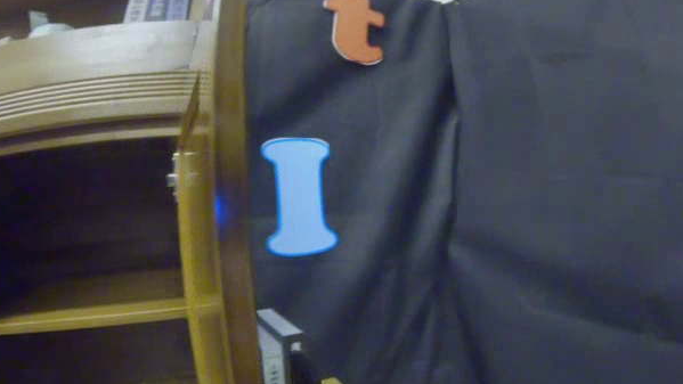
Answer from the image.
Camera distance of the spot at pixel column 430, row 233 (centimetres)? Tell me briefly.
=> Roughly 97.9 cm from the viewpoint.
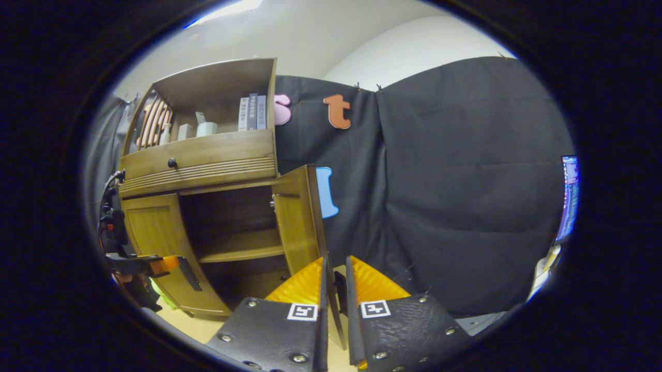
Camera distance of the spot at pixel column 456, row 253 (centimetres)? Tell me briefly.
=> Roughly 60.2 cm from the viewpoint.
